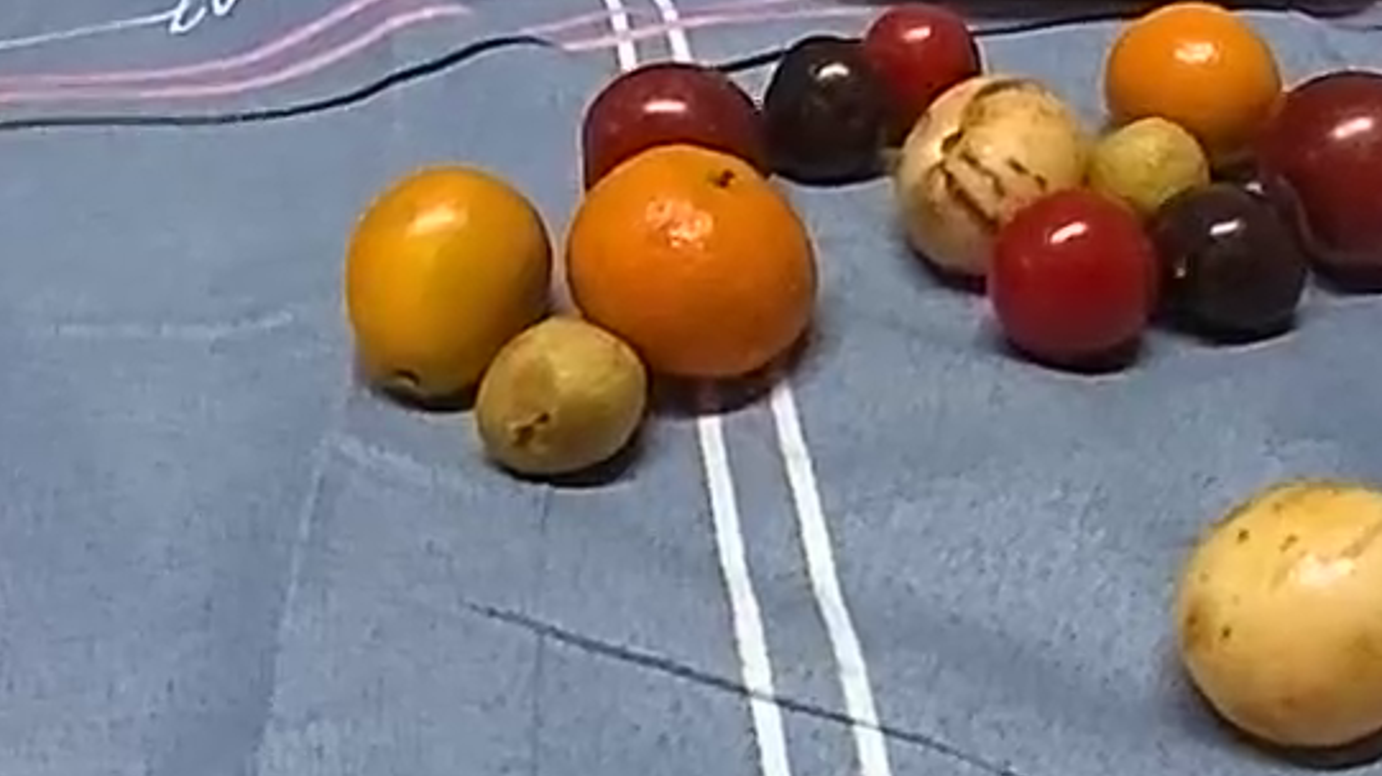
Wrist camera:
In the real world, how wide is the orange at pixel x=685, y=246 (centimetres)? roughly 4.5 cm
